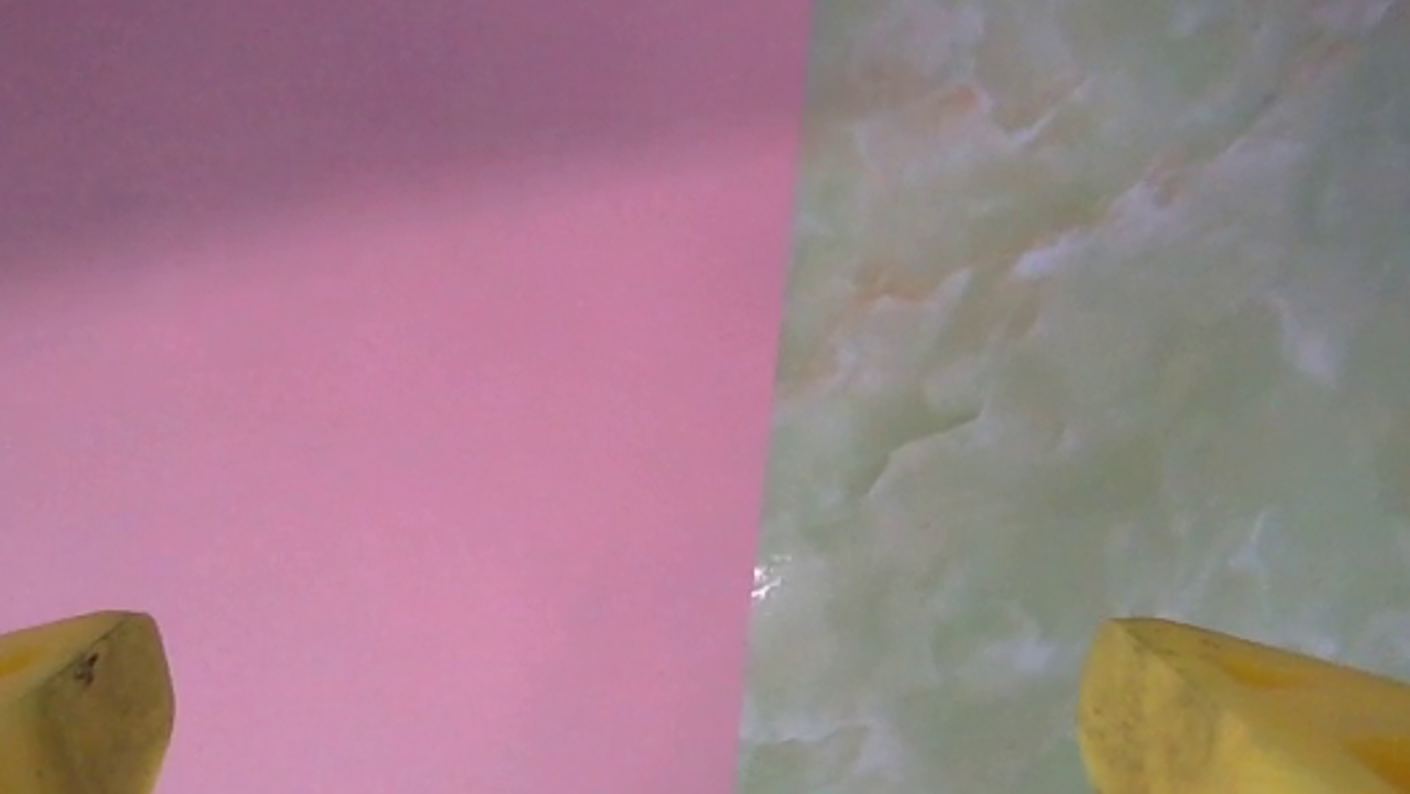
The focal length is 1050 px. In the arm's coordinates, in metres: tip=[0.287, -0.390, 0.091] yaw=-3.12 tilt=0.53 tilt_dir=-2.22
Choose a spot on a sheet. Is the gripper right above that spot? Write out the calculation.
Sheet: pixel (289, 385)
Where the gripper would land: (463, 420)
Error right in the image ≈ -0.027 m
Error up in the image ≈ 0.007 m
Image right, in the arm's axes = (cos(yaw), sin(yaw)) = (cos(-3.12), sin(-3.12)) = (-1.000, -0.022)
Image up, in the arm's axes = (-sin(yaw), cos(yaw)) = (0.022, -1.000)
Move = error right × image right + error up × image up = -0.027 × (-1.000, -0.022) + 0.007 × (0.022, -1.000) = (0.027, -0.006) m
Target = tip + move = (0.287, -0.390) + (0.027, -0.006) = (0.314, -0.396) m
Length of the move = √(0.027² + (-0.006)²) = 0.028 m
Lined up (within 0.02 m)? 0.028 ≥ 0.02, so no
